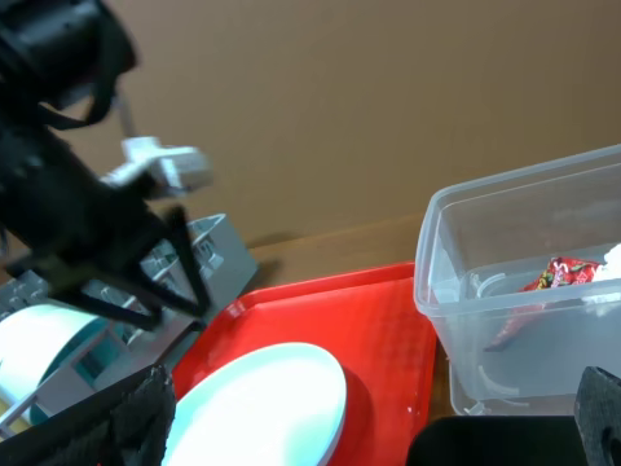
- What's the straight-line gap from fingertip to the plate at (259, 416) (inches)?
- About 12.3 inches.
